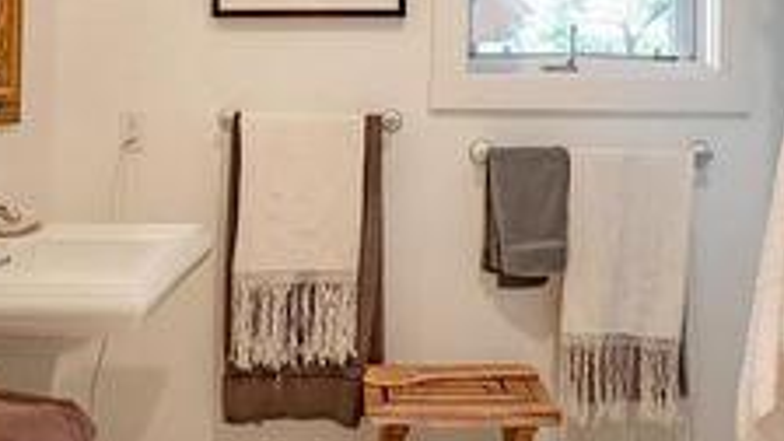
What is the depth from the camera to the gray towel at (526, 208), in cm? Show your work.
Opposite edges: (528, 145), (526, 287)
Actual size across the view: about 35.0 cm
Size in pixels = sqrt((528 - 526)^2 + (287 - 145)^2) = 142 px
Focal length: about 700 px
Depth = focal length * actual size / size in pixels = 700 * 35.0 / 142 = 172.5 cm
